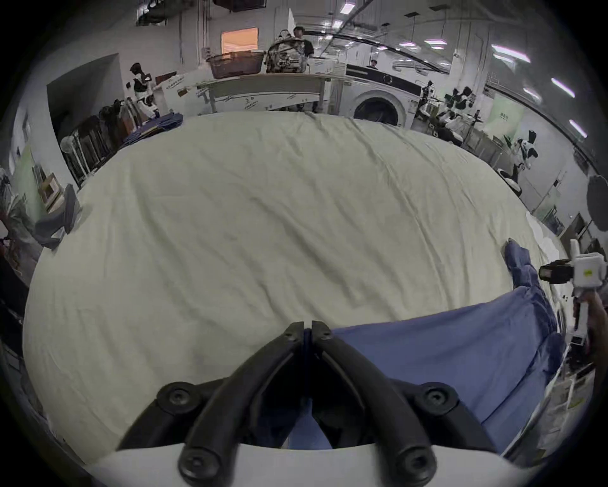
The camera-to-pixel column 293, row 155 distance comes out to 335 mm.
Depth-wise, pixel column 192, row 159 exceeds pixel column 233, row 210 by 82 mm.
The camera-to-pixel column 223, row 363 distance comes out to 127 mm.
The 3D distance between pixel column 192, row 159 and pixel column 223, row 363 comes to 379 mm.
